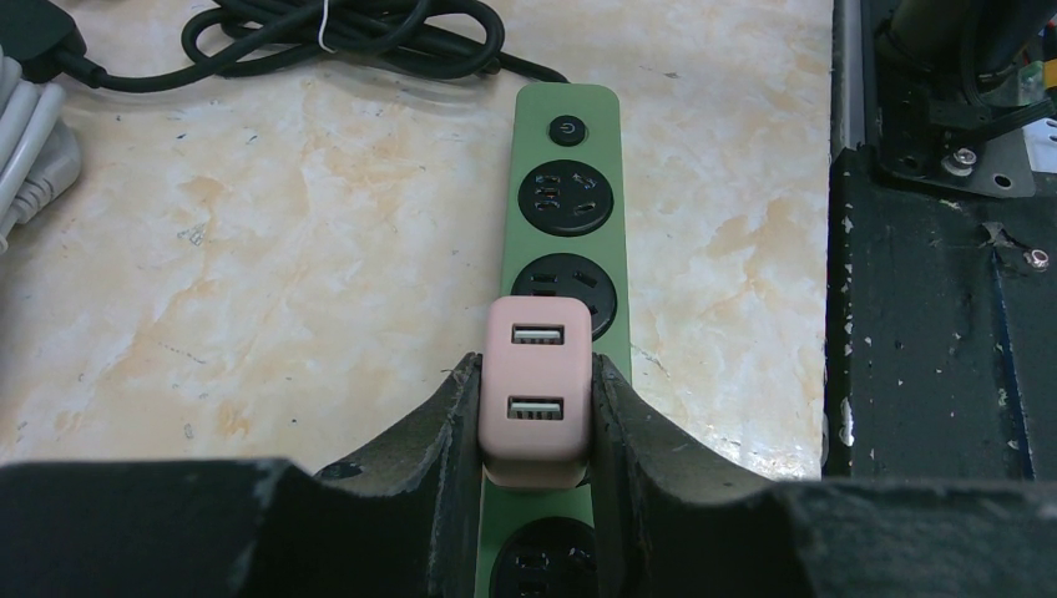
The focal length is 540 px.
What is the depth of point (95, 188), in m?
0.239
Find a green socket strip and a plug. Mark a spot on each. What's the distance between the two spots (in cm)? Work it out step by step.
Green socket strip: at (549, 100), depth ≈ 23.4 cm
Plug: at (534, 424), depth ≈ 11.7 cm
Offset in the image plane ≈ 11.4 cm
Depth offset = 23.4 - 11.7 = 11.7 cm
Distance = sqrt(offset in the image plane^2 + depth offset^2) = sqrt(11.4^2 + 11.7^2) = 16.3 cm
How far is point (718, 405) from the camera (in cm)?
20.1
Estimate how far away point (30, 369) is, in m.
0.198
